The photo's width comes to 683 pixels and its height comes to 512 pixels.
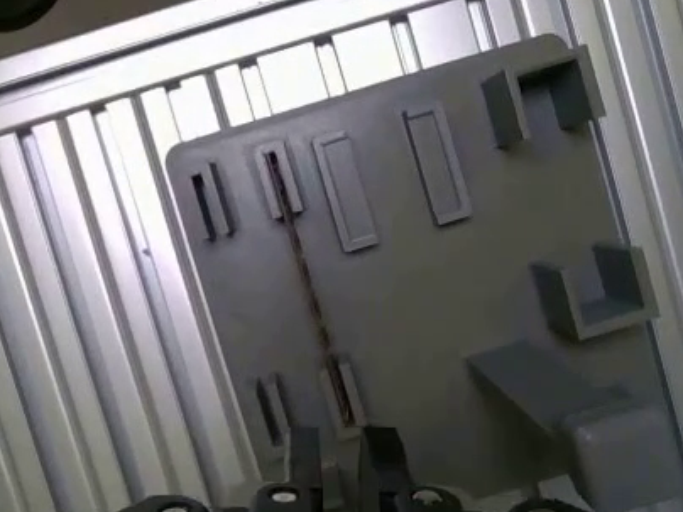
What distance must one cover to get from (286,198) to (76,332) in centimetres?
12.9

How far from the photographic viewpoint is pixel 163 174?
332mm

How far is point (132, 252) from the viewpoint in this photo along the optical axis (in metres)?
0.334

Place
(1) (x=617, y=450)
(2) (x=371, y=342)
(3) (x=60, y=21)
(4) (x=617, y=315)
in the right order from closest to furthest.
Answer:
1. (1) (x=617, y=450)
2. (4) (x=617, y=315)
3. (2) (x=371, y=342)
4. (3) (x=60, y=21)

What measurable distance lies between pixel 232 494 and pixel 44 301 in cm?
13.9

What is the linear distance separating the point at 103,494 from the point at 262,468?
85 millimetres

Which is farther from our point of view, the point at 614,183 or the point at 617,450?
the point at 614,183

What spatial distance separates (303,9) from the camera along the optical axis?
333mm

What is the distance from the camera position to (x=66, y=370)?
33.5cm

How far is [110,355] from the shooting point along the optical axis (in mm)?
336

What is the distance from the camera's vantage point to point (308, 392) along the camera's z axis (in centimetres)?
33.8

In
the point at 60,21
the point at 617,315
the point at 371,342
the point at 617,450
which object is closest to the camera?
the point at 617,450

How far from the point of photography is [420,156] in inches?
12.87

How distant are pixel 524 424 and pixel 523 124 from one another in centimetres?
15.3

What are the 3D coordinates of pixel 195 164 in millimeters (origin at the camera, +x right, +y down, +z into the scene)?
(-68, -42, 304)

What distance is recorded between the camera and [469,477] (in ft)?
1.148

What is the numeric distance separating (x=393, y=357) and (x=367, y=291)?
3.6 centimetres

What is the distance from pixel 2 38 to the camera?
3.536 ft

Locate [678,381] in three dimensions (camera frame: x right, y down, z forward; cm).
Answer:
(17.3, 6.4, 35.8)

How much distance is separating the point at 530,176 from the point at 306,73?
0.122m

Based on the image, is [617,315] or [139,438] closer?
[617,315]

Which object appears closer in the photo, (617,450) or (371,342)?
(617,450)

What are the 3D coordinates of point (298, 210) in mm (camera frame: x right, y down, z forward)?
(-21, -21, 314)
